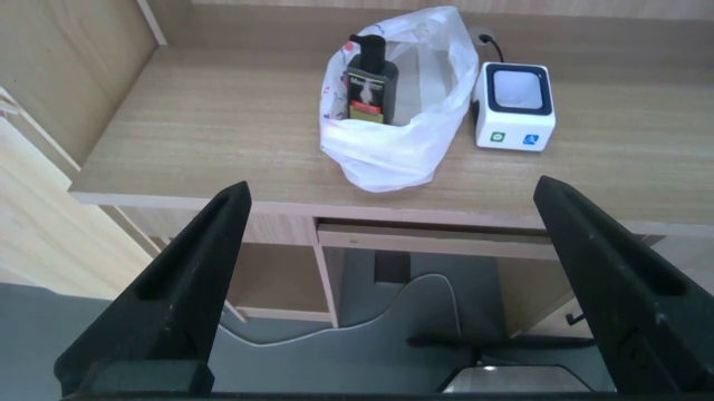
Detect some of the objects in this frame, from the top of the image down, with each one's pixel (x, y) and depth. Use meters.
white plastic bag: [433, 51], 0.635 m
black pump bottle: [372, 79], 0.473 m

